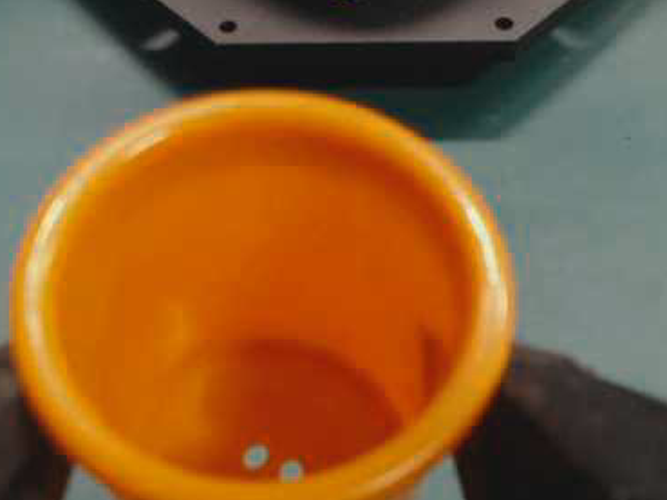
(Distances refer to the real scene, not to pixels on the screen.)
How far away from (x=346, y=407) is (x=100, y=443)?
0.057 m

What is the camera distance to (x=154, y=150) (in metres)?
0.134

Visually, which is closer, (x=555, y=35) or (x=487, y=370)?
(x=487, y=370)

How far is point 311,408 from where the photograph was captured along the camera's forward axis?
0.163 meters

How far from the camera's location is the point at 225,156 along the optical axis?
0.461 feet

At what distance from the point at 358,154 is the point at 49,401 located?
4.7cm

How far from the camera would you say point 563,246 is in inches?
11.39

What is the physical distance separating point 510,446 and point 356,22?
21.6 centimetres

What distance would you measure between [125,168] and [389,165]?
3.1 centimetres

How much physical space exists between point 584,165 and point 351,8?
7.7cm

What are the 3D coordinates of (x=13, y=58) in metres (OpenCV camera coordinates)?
(-0.093, -0.056, 0.332)

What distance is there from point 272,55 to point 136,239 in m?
0.185

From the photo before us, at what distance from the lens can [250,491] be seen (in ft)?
0.349

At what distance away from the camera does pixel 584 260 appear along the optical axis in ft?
0.939

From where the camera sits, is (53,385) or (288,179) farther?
(288,179)

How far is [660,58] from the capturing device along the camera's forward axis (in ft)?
1.101

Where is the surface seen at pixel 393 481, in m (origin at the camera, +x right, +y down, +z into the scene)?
(0.006, 0.022, 0.109)

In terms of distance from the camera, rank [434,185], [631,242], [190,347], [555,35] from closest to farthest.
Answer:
[434,185] → [190,347] → [631,242] → [555,35]

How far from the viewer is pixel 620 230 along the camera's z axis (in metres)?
0.293

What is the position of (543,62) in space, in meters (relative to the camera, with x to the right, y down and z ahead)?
(0.059, -0.053, 0.334)

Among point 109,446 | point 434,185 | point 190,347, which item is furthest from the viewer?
point 190,347

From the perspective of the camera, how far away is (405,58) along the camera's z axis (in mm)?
320

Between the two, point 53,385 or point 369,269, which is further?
point 369,269
